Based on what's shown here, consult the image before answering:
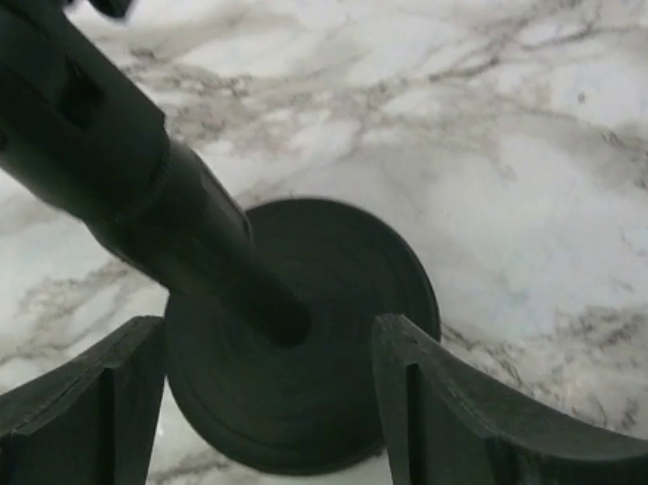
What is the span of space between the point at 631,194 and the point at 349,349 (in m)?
0.125

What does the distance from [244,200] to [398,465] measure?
15.6cm

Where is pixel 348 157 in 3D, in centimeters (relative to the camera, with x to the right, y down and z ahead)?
(1.0, -3.7, 25.2)

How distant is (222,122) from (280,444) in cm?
14.7

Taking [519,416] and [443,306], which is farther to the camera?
[443,306]

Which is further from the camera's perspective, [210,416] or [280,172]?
[280,172]

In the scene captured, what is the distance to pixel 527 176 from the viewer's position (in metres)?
0.237

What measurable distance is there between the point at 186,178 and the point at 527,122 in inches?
6.70

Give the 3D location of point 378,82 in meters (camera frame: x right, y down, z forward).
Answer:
(0.024, -0.072, 0.261)

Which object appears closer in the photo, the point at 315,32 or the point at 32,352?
the point at 32,352

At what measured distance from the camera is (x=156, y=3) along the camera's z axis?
0.298 meters

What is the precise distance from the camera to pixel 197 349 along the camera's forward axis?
0.227 meters

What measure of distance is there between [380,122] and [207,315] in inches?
4.40

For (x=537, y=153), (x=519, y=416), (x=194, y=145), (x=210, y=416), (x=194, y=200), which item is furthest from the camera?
(x=194, y=145)

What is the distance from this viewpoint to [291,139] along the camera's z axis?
0.852ft

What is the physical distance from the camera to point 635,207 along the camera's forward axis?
0.742ft

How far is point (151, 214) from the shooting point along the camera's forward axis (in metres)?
0.117

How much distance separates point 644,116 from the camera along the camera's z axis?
0.777 feet

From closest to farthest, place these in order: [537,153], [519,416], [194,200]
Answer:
[519,416] → [194,200] → [537,153]

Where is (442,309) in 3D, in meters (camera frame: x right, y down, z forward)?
(0.045, 0.026, 0.226)

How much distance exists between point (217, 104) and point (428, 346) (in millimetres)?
191

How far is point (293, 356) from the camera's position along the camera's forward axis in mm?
218

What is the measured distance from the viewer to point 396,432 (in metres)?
0.123
